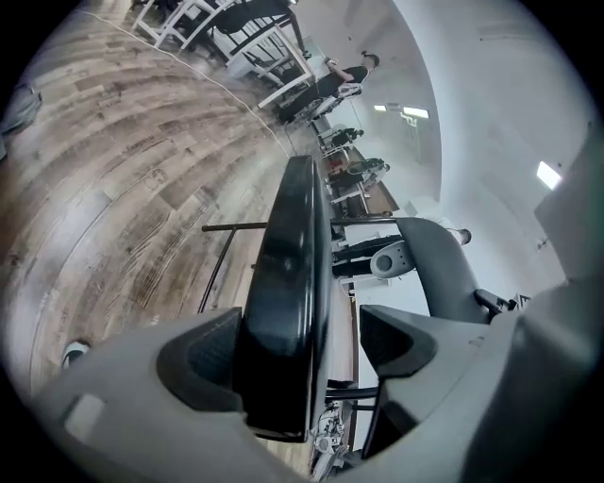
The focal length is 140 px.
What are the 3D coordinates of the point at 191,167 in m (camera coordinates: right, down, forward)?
(-0.537, -0.353, 0.539)

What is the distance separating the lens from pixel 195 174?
56.1 cm

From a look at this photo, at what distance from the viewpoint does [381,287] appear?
7.494 ft

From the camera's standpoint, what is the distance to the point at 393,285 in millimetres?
2192

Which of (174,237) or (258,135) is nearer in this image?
(174,237)

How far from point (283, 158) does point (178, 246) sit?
4.978 ft

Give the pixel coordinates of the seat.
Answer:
(288, 284)

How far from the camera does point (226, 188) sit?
72.6 cm

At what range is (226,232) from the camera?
661 millimetres

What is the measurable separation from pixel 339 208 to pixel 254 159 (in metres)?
2.833

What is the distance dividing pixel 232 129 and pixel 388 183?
4271 millimetres

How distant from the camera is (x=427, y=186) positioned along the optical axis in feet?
9.136

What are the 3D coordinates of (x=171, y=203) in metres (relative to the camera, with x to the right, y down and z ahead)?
(-0.526, -0.149, 0.442)

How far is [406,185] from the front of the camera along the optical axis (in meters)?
3.243

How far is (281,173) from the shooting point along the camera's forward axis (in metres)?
1.398

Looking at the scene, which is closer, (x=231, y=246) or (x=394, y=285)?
(x=231, y=246)

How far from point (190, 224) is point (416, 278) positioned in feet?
9.713

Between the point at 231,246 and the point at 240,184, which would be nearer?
the point at 231,246
